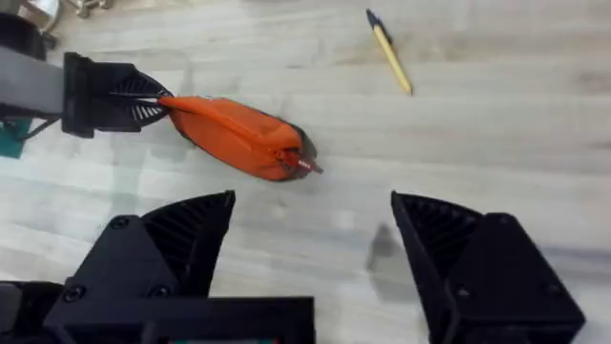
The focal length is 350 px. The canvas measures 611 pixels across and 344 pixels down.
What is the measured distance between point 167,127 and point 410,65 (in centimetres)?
40.8

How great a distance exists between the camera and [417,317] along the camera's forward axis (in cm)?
39.4

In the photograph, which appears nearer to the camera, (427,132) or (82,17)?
(427,132)

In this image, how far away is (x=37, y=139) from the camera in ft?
2.403

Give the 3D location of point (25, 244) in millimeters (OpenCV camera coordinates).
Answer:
(-550, 150, 674)

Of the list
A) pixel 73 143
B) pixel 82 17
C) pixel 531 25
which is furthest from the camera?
pixel 82 17

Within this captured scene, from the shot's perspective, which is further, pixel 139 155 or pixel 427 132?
pixel 139 155

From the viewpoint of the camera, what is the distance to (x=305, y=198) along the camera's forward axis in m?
0.477

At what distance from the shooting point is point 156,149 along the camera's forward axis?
1.968 feet

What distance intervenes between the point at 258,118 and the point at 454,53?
0.882 ft

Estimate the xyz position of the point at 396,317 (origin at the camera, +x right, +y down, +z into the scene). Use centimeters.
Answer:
(10.0, 17.4, 40.2)

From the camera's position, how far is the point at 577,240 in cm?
35.5

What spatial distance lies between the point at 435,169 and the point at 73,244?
624 millimetres

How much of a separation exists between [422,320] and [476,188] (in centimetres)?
16.2

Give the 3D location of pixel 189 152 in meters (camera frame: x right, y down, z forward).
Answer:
(-0.197, -0.023, 0.571)

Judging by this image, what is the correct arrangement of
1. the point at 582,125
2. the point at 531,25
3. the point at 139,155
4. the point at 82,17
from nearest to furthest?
the point at 582,125
the point at 531,25
the point at 139,155
the point at 82,17

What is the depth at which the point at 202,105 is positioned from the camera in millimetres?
461

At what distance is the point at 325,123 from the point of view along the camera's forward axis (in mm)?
492

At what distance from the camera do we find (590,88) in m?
0.382

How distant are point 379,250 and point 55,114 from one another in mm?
435

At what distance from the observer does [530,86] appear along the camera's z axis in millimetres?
405

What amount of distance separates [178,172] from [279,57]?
9.74 inches

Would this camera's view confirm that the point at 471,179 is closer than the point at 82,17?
Yes
